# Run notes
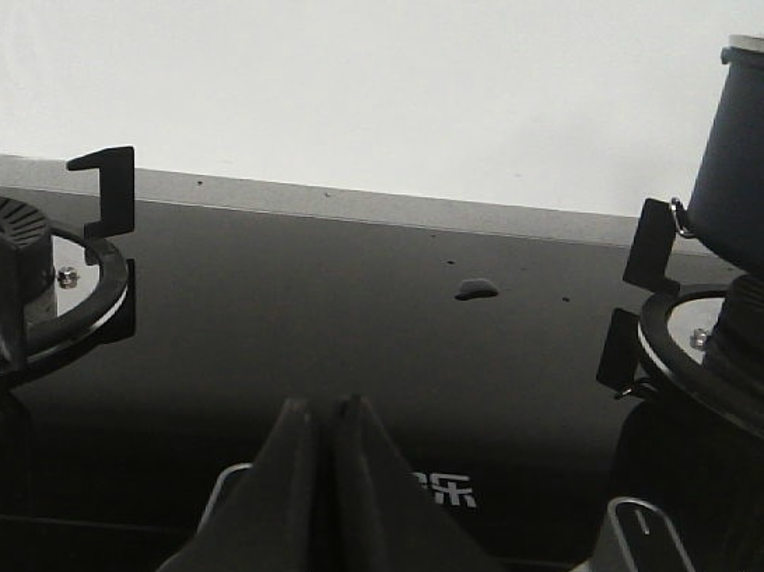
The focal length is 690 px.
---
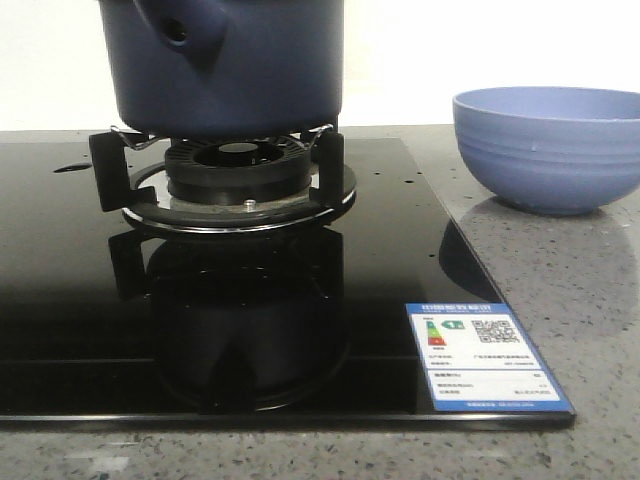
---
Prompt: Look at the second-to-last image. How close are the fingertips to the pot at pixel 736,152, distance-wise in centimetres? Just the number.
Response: 25.6

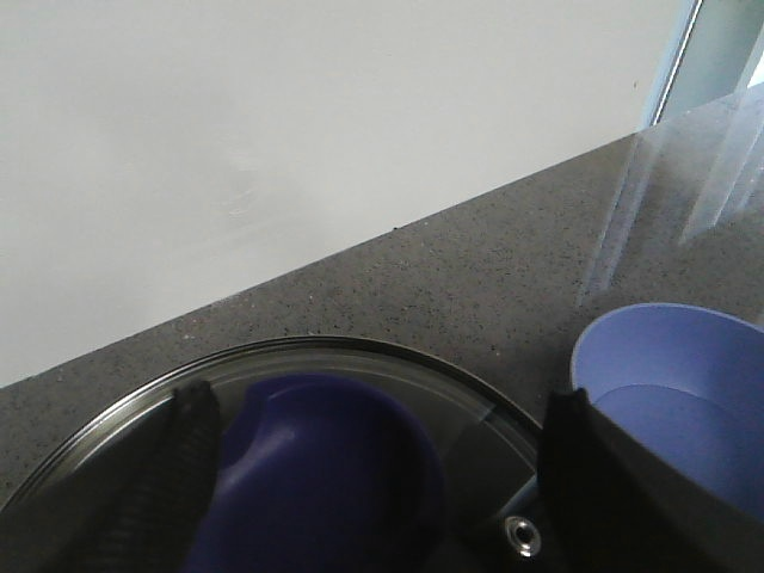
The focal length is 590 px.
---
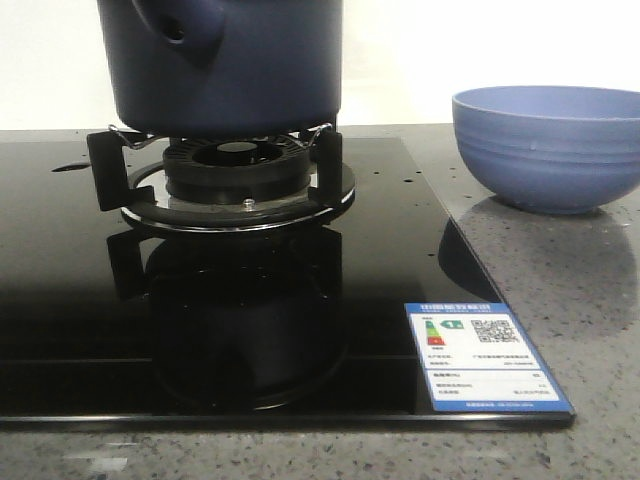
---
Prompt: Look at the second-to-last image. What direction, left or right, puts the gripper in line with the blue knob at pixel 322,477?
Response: left

